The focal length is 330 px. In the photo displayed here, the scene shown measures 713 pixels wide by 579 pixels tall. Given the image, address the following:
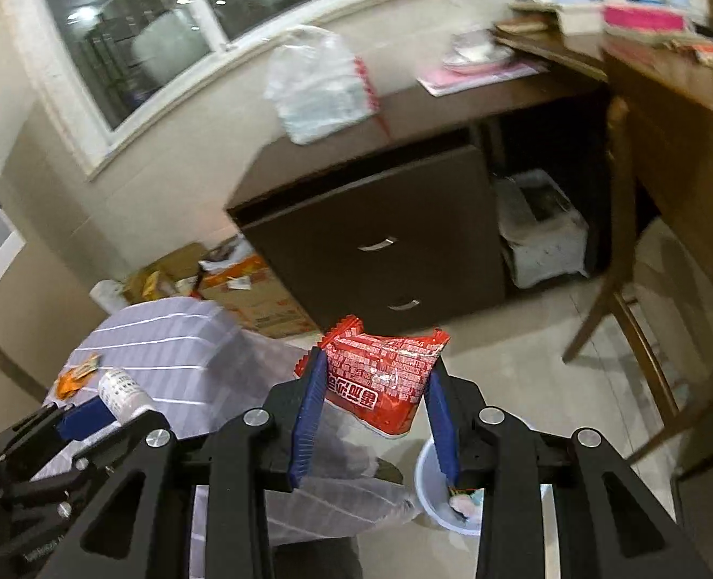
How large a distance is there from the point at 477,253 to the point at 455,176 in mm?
236

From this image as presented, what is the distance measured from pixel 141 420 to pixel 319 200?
60.8 centimetres

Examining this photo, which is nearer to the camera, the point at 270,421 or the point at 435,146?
the point at 270,421

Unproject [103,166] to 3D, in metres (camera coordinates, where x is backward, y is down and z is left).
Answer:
(-0.997, -0.481, 1.050)

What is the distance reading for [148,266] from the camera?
139.0cm

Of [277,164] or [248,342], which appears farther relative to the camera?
[277,164]

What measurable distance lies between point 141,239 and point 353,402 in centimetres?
157.5

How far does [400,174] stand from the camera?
24.51 inches

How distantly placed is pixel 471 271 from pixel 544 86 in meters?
0.50

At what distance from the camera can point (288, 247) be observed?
2.549 feet

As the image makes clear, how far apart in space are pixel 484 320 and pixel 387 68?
0.83 m

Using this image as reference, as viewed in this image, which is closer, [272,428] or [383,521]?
[272,428]

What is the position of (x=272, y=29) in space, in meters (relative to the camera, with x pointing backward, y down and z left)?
(-0.780, -0.801, 0.277)

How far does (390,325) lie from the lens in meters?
1.01

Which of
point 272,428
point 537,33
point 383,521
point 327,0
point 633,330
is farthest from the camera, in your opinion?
point 327,0

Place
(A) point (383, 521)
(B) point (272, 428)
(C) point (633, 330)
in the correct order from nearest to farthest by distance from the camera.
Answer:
(B) point (272, 428) → (A) point (383, 521) → (C) point (633, 330)

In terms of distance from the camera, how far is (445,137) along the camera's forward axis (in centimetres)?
59.9

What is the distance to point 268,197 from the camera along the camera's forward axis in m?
0.71

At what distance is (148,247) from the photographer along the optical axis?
4.381ft

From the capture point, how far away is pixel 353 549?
67.2cm

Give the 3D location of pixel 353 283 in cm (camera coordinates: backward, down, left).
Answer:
(-87.0, -1.6, 0.8)

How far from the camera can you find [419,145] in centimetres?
61.3
